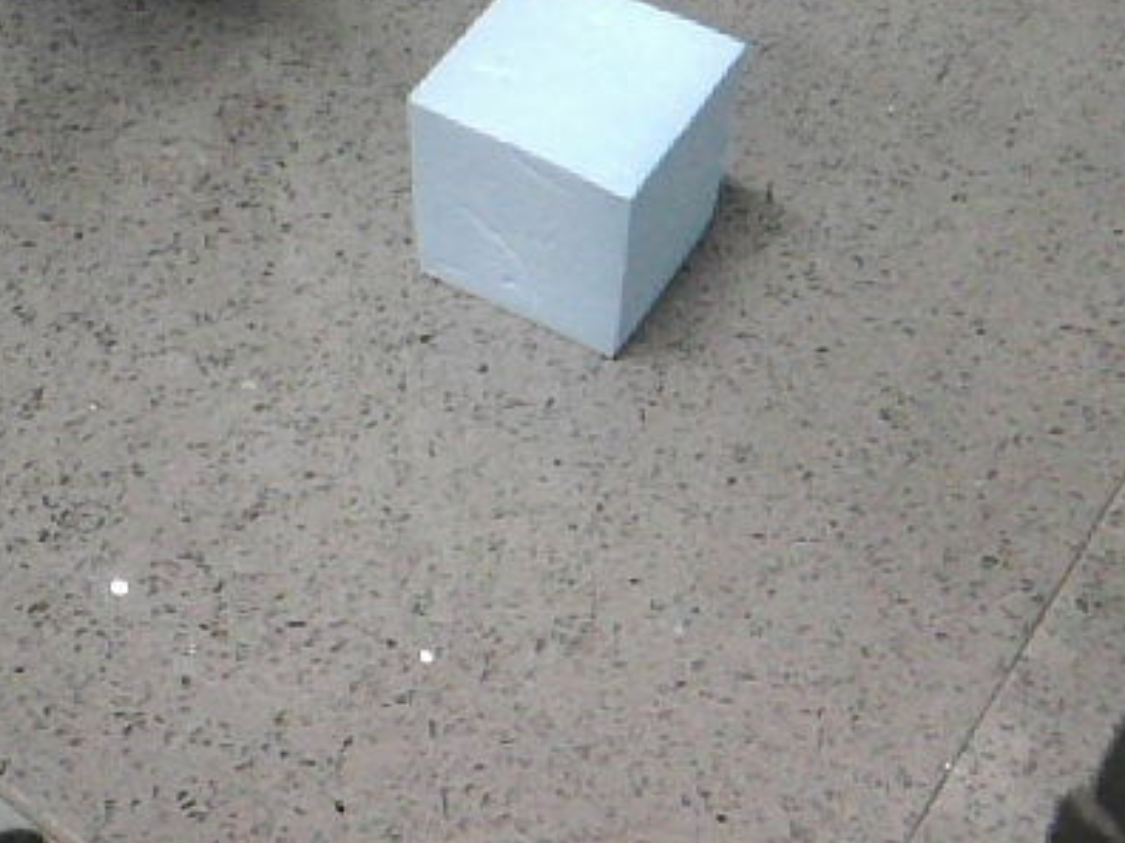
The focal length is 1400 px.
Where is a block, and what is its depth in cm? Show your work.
Position in the image: (572, 129)
Endpoints: (494, 300), (631, 1)
Span in the image = sqrt((631 - 494)^2 + (300 - 1)^2) = 329 px
Real span ≈ 8.0 cm
Distance = focal length * real span / span in the image = 1400 * 8.0 / 329 = 34.0 cm
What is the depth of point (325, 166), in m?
0.395
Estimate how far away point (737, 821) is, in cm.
29.9
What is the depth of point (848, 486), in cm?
34.3
